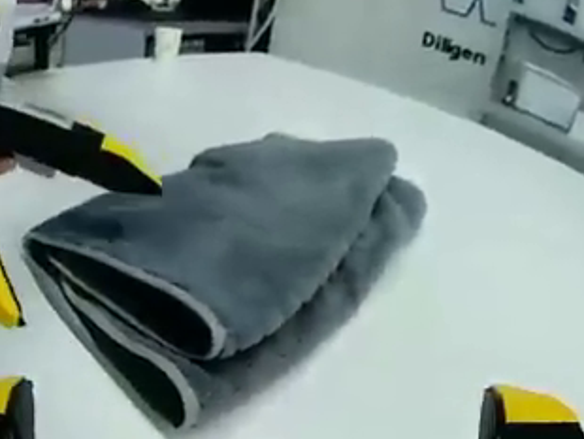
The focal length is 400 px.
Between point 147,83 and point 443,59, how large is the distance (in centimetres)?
232.5

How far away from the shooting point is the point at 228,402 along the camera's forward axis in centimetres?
17.9

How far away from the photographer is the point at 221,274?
227 millimetres

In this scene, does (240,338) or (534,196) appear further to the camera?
(534,196)

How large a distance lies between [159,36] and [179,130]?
0.53 meters

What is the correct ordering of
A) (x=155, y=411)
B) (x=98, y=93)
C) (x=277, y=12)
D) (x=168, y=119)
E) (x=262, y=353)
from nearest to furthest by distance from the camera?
1. (x=155, y=411)
2. (x=262, y=353)
3. (x=168, y=119)
4. (x=98, y=93)
5. (x=277, y=12)

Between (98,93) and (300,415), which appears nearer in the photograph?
(300,415)

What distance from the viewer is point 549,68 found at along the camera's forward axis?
2.04 metres

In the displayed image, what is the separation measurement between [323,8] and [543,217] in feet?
8.56

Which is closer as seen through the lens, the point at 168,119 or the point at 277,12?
the point at 168,119

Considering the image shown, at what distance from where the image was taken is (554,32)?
1926 mm

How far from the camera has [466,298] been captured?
1.018 ft

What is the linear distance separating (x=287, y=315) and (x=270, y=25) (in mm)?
2967

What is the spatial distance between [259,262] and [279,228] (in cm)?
4.6

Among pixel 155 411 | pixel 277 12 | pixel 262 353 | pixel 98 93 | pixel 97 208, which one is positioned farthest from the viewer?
pixel 277 12

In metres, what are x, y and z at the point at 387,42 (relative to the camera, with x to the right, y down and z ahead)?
(0.699, -1.236, 2.565)

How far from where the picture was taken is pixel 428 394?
219 mm

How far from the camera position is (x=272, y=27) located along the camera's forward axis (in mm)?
2799

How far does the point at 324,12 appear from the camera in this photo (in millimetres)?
2628

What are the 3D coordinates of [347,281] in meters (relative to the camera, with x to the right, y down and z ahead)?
(0.040, 0.044, 0.280)

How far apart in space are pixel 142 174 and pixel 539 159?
954 millimetres

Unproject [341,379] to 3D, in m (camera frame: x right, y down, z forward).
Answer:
(0.031, 0.094, 0.220)

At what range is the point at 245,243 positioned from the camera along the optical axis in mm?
263
